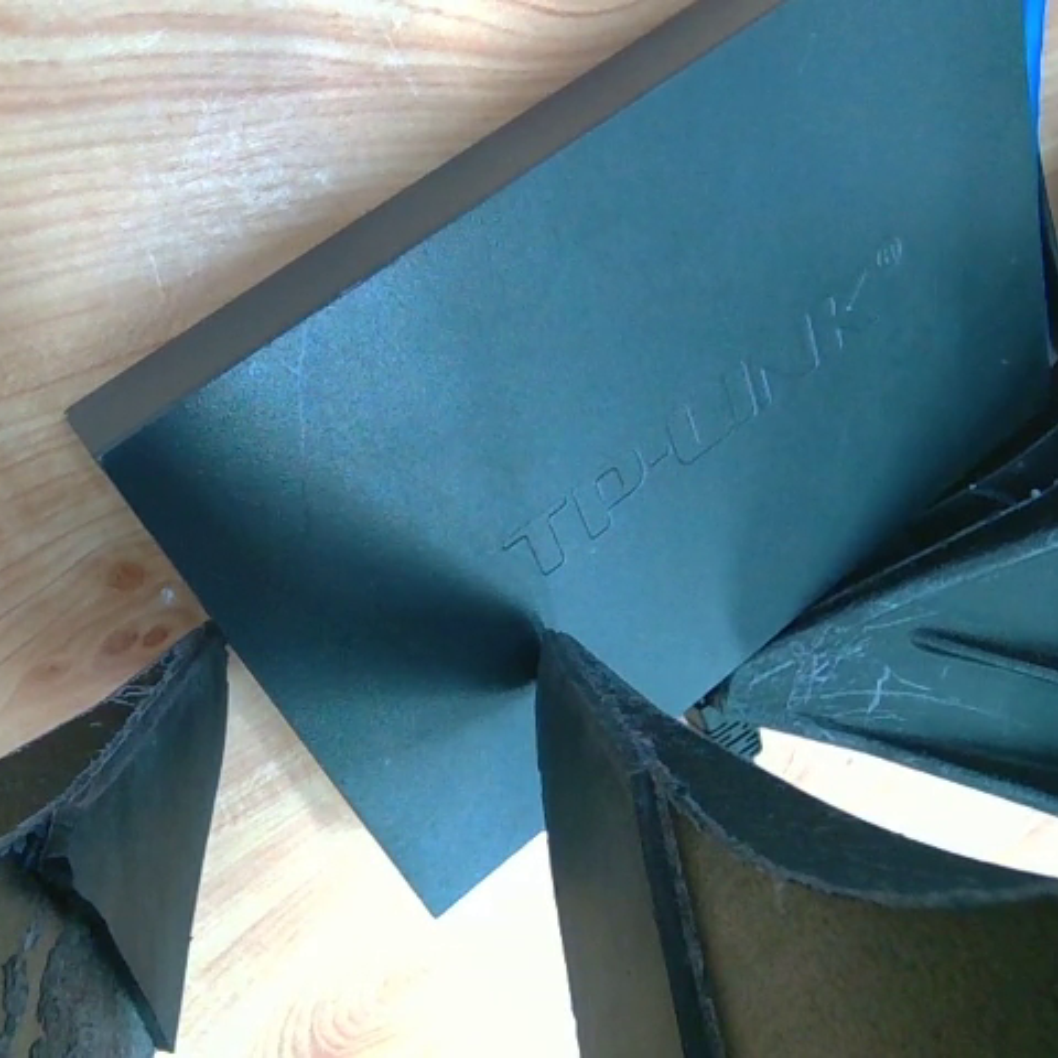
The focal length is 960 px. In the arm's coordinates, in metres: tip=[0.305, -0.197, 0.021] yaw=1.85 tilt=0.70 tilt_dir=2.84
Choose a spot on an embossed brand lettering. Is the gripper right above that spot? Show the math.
Embossed brand lettering: at (704, 422)
Going straight down, the gripper lands at: (378, 649)
Gap right in the image ~ 0.051 m
Gap up in the image ~ 0.034 m
Image right, in the arm's axes = (cos(yaw), sin(yaw)) = (cos(1.85), sin(1.85)) = (-0.276, 0.961)
Image up, in the arm's axes = (-sin(yaw), cos(yaw)) = (-0.961, -0.276)
Move = gap right * image right + gap up * image up = 0.051 * (-0.276, 0.961) + 0.034 * (-0.961, -0.276) = (-0.047, 0.040) m
New position = tip + move = (0.305, -0.197) + (-0.047, 0.040) = (0.258, -0.157) m
Distance to move = sqrt((-0.047)**2 + 0.040**2) = 0.062 m
Lined up (within 0.02 m)? 0.062 >= 0.02, so no
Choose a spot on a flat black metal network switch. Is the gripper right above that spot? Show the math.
Flat black metal network switch: at (629, 373)
Going straight down, the gripper lands at: (378, 649)
Gap right in the image ~ 0.035 m
Gap up in the image ~ 0.043 m
Image right, in the arm's axes = (cos(yaw), sin(yaw)) = (cos(1.85), sin(1.85)) = (-0.276, 0.961)
Image up, in the arm's axes = (-sin(yaw), cos(yaw)) = (-0.961, -0.276)
Move = gap right * image right + gap up * image up = 0.035 * (-0.276, 0.961) + 0.043 * (-0.961, -0.276) = (-0.051, 0.022) m
New position = tip + move = (0.305, -0.197) + (-0.051, 0.022) = (0.254, -0.175) m
Distance to move = sqrt((-0.051)**2 + 0.022**2) = 0.056 m
Lined up (within 0.02 m)? 0.056 >= 0.02, so no
